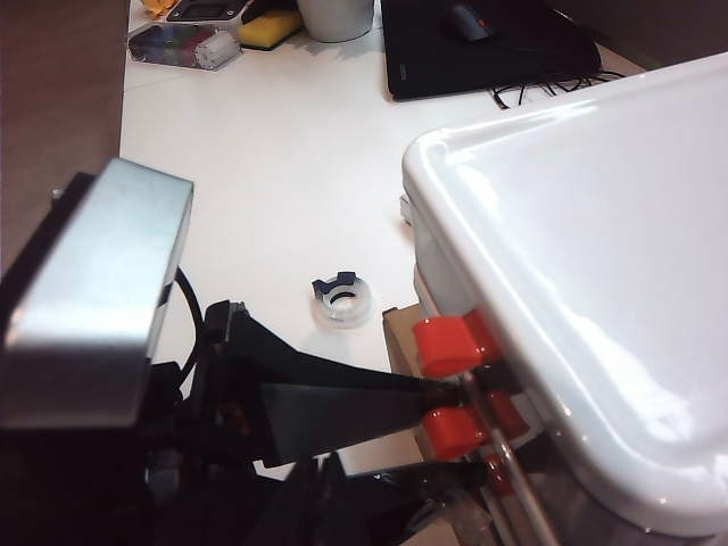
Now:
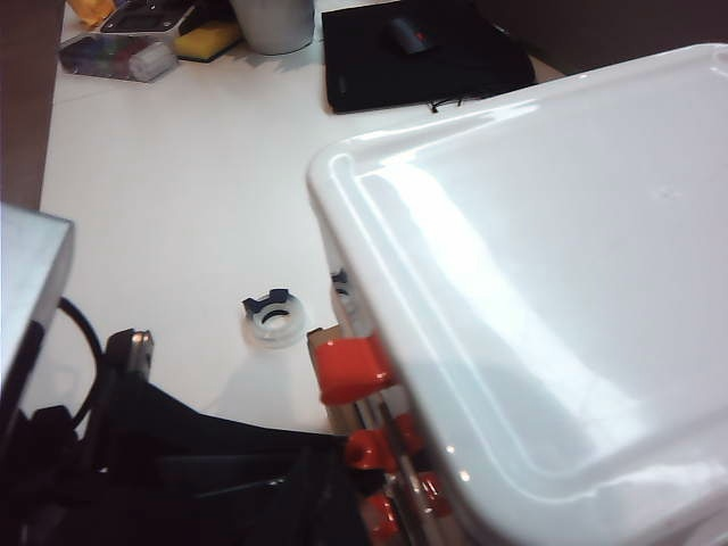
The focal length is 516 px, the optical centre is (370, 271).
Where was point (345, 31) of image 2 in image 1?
[406, 19]
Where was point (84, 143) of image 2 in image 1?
[155, 129]
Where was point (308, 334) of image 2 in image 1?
[384, 314]
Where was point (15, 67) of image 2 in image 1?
[74, 55]
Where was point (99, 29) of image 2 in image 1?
[165, 18]
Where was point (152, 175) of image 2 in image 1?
[221, 160]
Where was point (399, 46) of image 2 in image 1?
[461, 33]
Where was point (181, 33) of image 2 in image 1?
[244, 22]
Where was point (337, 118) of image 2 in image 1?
[398, 106]
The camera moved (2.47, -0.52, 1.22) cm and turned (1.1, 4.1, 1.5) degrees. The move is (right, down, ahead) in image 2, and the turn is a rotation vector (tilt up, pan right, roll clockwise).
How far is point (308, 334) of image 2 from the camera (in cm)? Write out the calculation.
Same point in image 1: (384, 314)
Lens distortion: small
With the camera's turn undone = (384, 314) rotated by (-1.1, -4.1, -1.5) degrees = (348, 324)
Disparity in x = 348 - 308 = 40 px
Pixels from centre = 348 - 370 = -22 px
Depth = (focal length * move right - pixels from centre * move ahead) / disparity = (516 * 2.47 - (-22) * 1.22) / 40 = (1274.52 - (-26.84)) / 40 = 1301.36 / 40 = 32.5 cm
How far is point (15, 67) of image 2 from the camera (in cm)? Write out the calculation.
Same point in image 1: (74, 55)
Lens distortion: small
With the camera's turn undone = (74, 55) rotated by (-1.1, -4.1, -1.5) degrees = (20, 66)
Disparity in x = 20 - 15 = 5 px, too small to triangulate
Depth by eye ~ 270.1 cm
